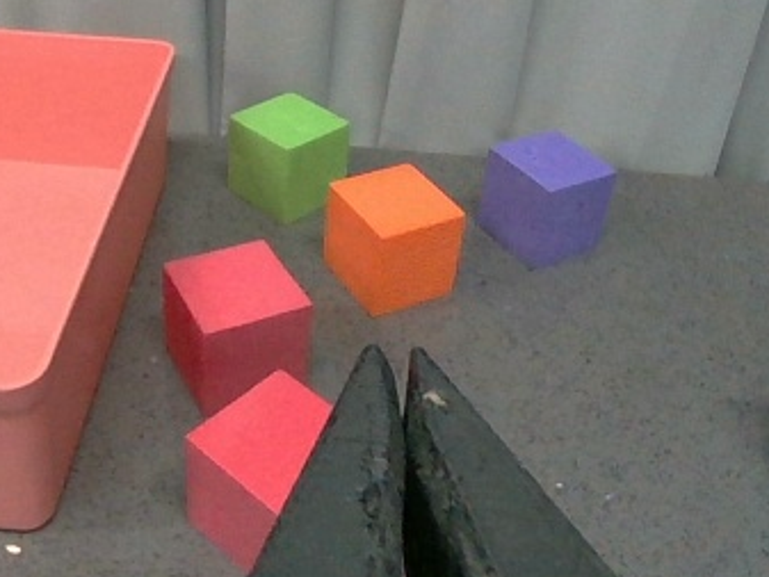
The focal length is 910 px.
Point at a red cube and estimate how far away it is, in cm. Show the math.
Position in the image: (252, 457)
Endpoints: (202, 532), (289, 374)
Apparent size = sqrt((289 - 202)**2 + (532 - 374)**2) = 180 px
True size ~ 7.9 cm
Distance from the camera = focal length * true size / apparent size = 910 * 7.9 / 180 = 39.9 cm
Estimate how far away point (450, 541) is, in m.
0.074
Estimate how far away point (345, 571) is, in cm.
6.7
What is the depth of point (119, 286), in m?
0.511
